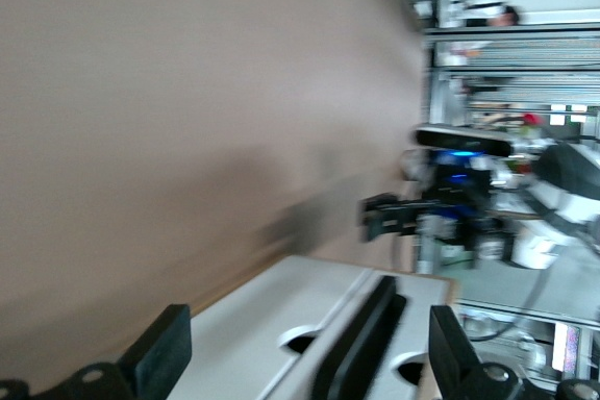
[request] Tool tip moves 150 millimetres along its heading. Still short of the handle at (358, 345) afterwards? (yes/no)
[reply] No
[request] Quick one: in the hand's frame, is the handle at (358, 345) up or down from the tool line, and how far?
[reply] 68 millimetres down
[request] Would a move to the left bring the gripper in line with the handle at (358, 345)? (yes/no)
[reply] No
